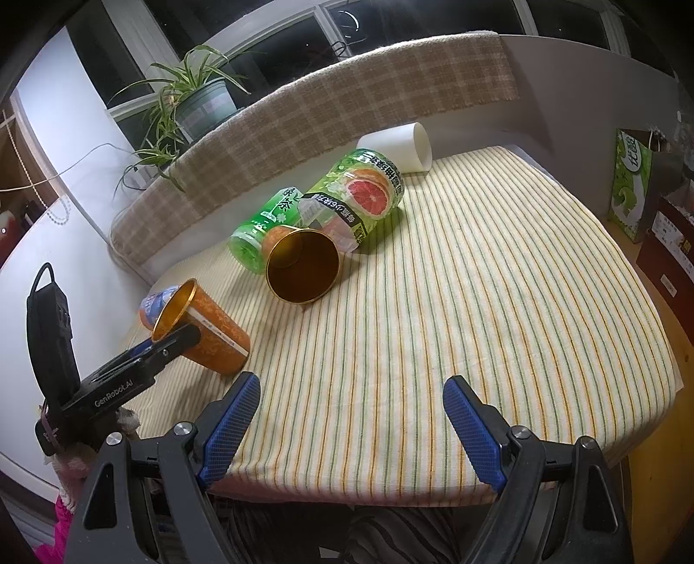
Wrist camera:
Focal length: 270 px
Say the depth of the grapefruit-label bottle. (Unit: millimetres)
245 mm

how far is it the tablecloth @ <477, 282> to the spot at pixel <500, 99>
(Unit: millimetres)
343 mm

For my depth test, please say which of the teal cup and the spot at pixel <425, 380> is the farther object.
not in this picture

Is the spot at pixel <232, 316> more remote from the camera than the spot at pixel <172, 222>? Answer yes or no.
no

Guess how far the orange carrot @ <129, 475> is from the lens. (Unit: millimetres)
not in frame

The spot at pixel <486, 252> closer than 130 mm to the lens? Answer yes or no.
no

